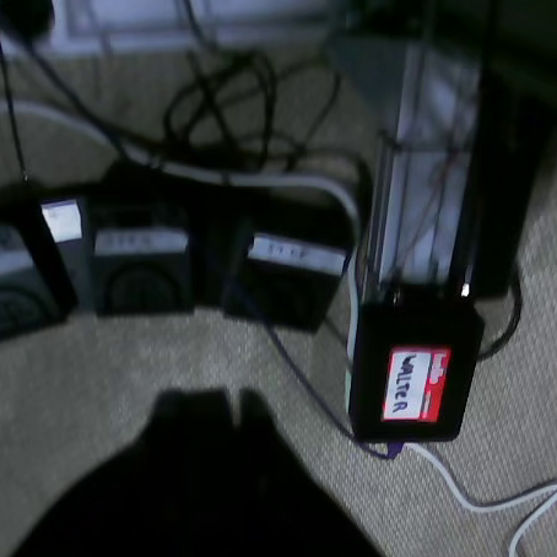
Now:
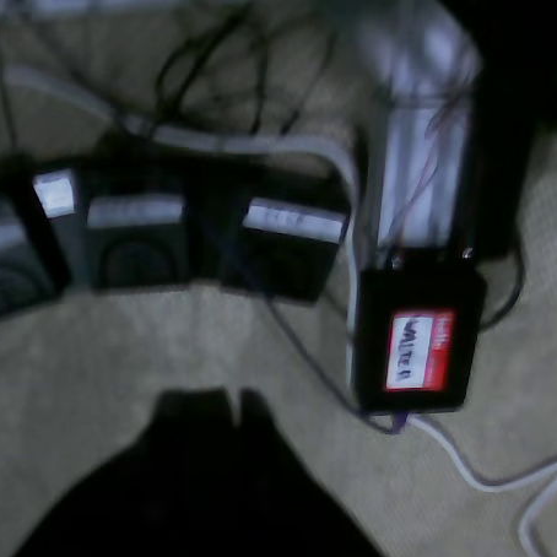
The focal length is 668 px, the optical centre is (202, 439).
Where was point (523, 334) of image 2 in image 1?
[519, 363]
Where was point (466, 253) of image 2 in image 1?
[465, 290]
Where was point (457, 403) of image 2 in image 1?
[450, 434]
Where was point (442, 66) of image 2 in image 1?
[445, 115]
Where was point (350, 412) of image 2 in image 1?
[346, 436]
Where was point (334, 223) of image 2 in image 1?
[336, 257]
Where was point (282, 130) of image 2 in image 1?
[288, 165]
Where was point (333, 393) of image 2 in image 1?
[330, 418]
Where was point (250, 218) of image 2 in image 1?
[255, 251]
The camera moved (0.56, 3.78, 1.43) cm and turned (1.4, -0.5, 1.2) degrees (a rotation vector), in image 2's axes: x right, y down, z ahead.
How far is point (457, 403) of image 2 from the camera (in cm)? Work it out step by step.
Same point in image 1: (450, 434)
Lens distortion: small
Corrected for the turn = (450, 434) rotated by (-1.4, 0.5, -1.2) degrees = (457, 445)
Parallax in y = 445 - 403 = 42 px
Pixels from centre = 445 - 439 = 6 px
Depth = (focal length * move down - pixels from centre * move ahead) / parallax = (668 * 3.78 - 6 * 1.43) / 42 = (2525.04 - 8.58) / 42 = 2516.46 / 42 = 59.9 cm
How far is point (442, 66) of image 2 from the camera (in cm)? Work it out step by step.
Same point in image 1: (445, 115)
Lens distortion: small
Corrected for the turn = (445, 115) rotated by (-1.4, 0.5, -1.2) degrees = (442, 129)
Parallax in y = 129 - 66 = 63 px
Pixels from centre = 129 - 439 = -310 px
Depth = (focal length * move down - pixels from centre * move ahead) / parallax = (668 * 3.78 - (-310) * 1.43) / 63 = (2525.04 - (-443.3)) / 63 = 2968.34 / 63 = 47.1 cm
